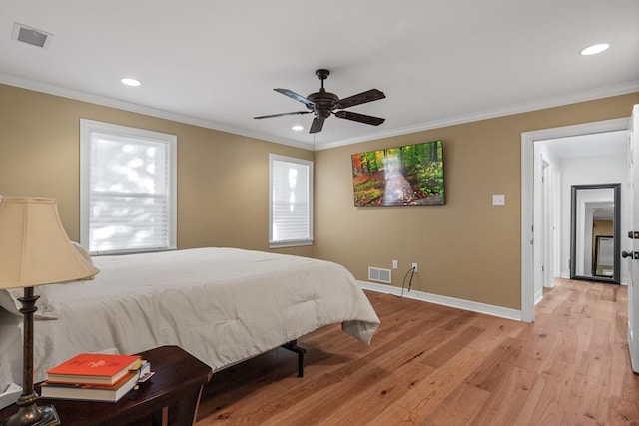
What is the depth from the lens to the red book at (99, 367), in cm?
104.3
